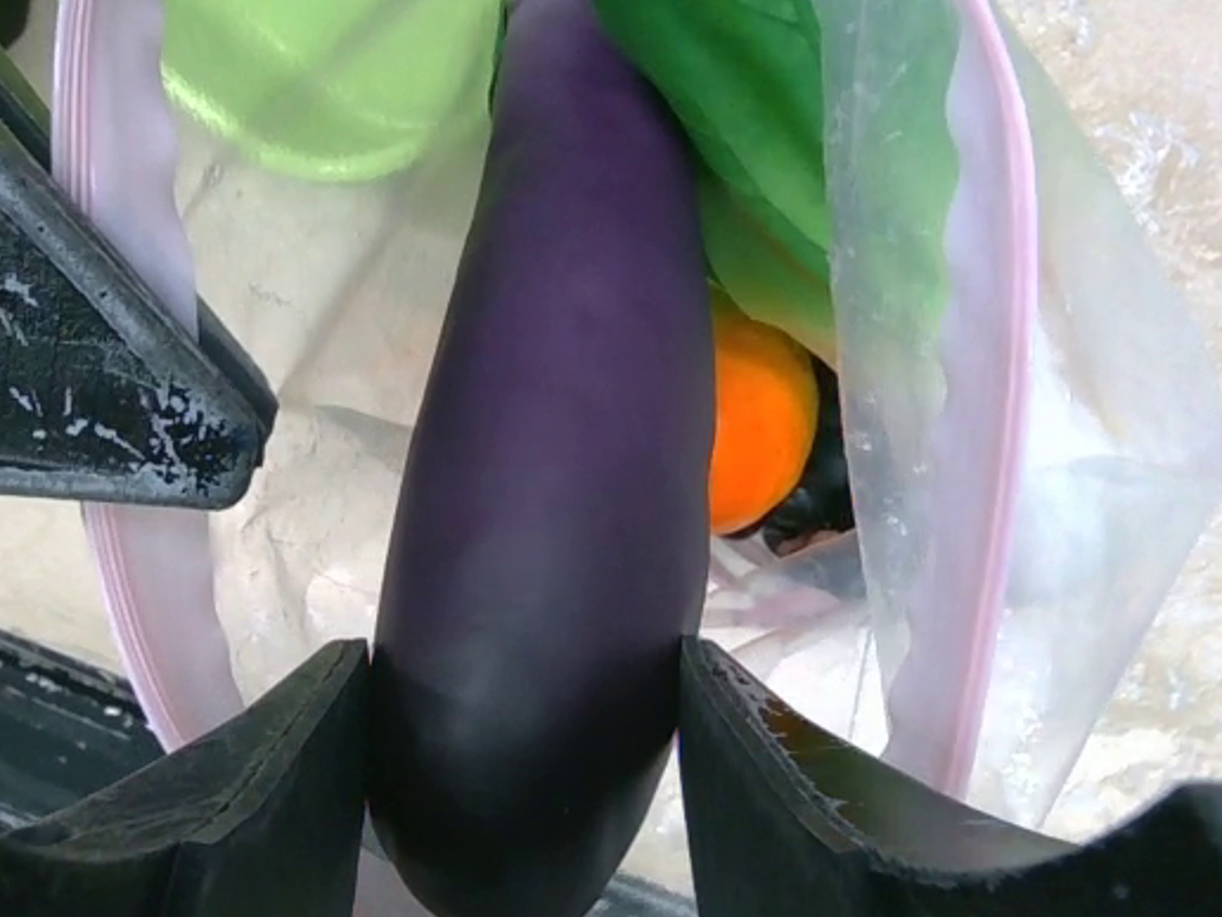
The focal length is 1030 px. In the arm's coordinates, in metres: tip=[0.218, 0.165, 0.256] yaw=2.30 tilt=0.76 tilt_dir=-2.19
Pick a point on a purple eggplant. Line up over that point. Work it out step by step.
Purple eggplant: at (550, 418)
Going straight down, the gripper lands at: (525, 659)
Gap right in the picture ≈ 0.005 m
Gap up in the picture ≈ 0.034 m
Picture right, in the arm's axes = (cos(yaw), sin(yaw)) = (cos(2.30), sin(2.30)) = (-0.666, 0.746)
Picture up, in the arm's axes = (-sin(yaw), cos(yaw)) = (-0.746, -0.666)
Move = gap right × picture right + gap up × picture up = 0.005 × (-0.666, 0.746) + 0.034 × (-0.746, -0.666) = (-0.029, -0.019) m
Goal = tip + move = (0.218, 0.165) + (-0.029, -0.019) = (0.189, 0.146) m
Distance to move = √((-0.029)² + (-0.019)²) = 0.035 m
Already lined up (within 0.02 m)? 0.035 ≥ 0.02, so no
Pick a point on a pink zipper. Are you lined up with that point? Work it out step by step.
Pink zipper: at (1019, 299)
Going straight down, the gripper lands at: (525, 659)
Gap right in the picture ≈ 0.065 m
Gap up in the picture ≈ 0.049 m
Picture right, in the arm's axes = (cos(yaw), sin(yaw)) = (cos(2.30), sin(2.30)) = (-0.666, 0.746)
Picture up, in the arm's axes = (-sin(yaw), cos(yaw)) = (-0.746, -0.666)
Move = gap right × picture right + gap up × picture up = 0.065 × (-0.666, 0.746) + 0.049 × (-0.746, -0.666) = (-0.080, 0.016) m
Goal = tip + move = (0.218, 0.165) + (-0.080, 0.016) = (0.138, 0.181) m
Distance to move = √((-0.080)² + 0.016²) = 0.082 m
Lined up (within 0.02 m)? 0.082 ≥ 0.02, so no
